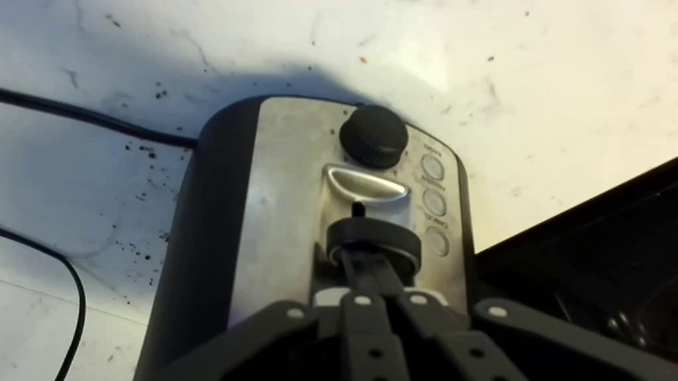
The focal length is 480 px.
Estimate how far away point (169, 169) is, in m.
0.307
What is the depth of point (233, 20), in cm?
21.6
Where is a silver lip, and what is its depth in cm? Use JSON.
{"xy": [362, 186], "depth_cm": 21.6}
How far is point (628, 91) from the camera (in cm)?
22.3
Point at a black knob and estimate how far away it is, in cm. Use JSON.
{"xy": [373, 130], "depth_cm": 21.8}
